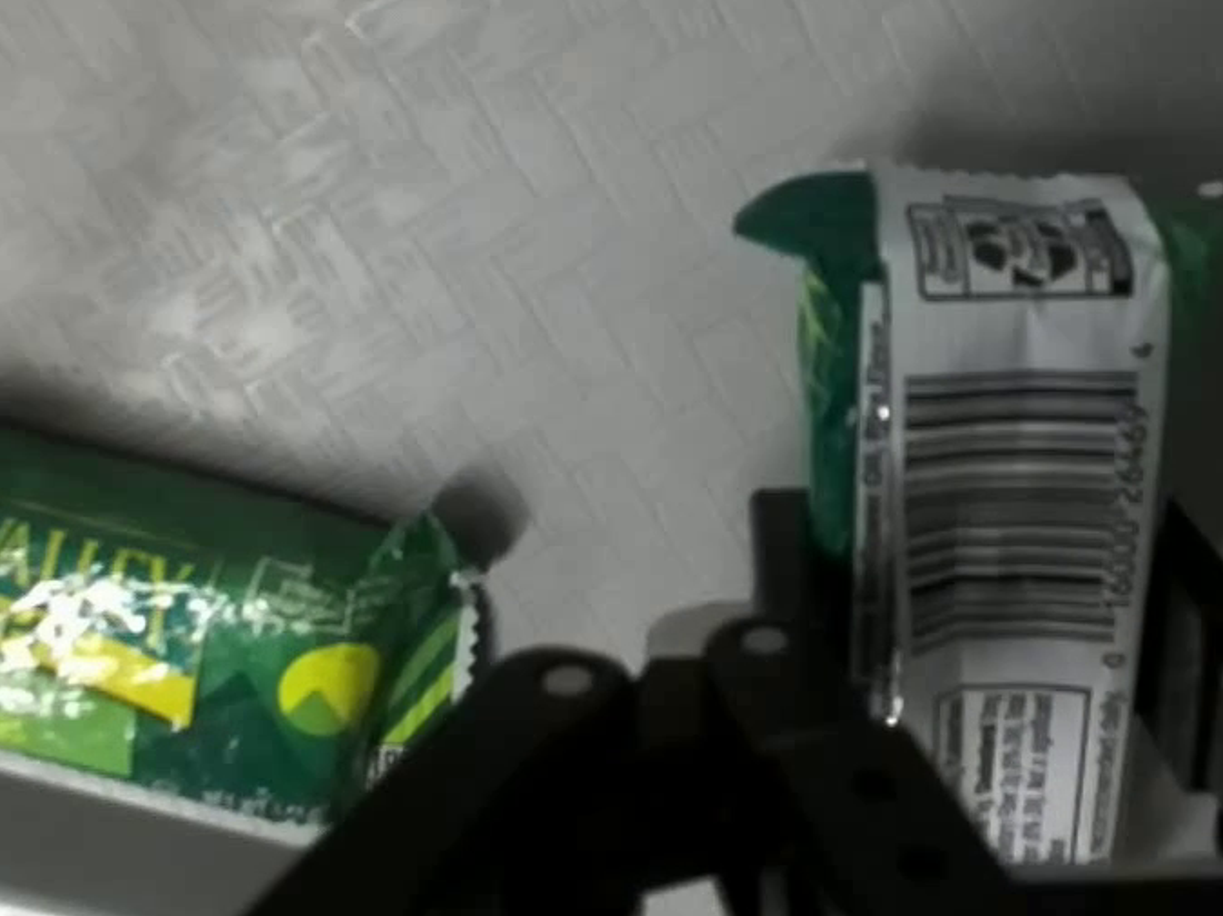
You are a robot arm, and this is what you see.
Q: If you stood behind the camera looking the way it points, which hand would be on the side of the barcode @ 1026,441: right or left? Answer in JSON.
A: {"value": "right"}
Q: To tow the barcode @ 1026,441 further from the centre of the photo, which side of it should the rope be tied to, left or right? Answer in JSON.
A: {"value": "right"}
